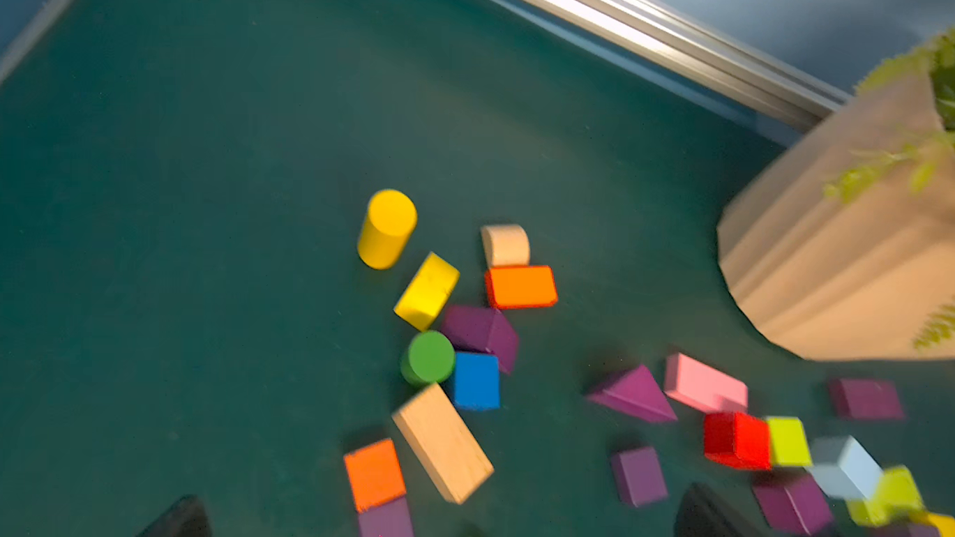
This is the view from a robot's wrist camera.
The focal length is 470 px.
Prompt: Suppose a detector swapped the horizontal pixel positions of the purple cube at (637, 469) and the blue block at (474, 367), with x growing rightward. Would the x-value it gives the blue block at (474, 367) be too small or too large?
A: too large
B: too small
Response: A

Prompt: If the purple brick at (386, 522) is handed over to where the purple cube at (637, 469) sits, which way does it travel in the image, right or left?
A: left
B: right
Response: B

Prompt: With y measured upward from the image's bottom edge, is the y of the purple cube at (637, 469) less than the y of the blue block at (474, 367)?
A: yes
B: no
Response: A

